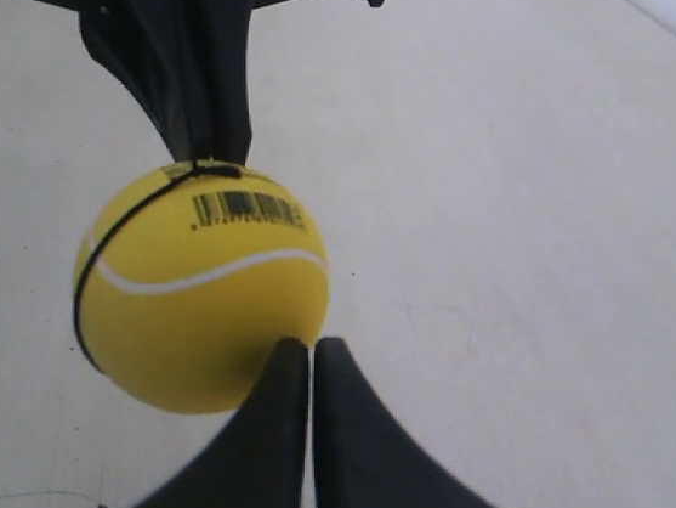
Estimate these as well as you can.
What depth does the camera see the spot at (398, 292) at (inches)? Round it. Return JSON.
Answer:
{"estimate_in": 12}
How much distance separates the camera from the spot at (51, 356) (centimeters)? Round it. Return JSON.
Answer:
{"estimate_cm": 28}
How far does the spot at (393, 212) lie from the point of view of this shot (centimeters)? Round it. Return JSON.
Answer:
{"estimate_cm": 36}
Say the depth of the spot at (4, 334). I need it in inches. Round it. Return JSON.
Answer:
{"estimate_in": 11}
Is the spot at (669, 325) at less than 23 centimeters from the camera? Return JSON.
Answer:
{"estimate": false}
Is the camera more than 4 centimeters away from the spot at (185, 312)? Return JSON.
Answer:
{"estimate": true}
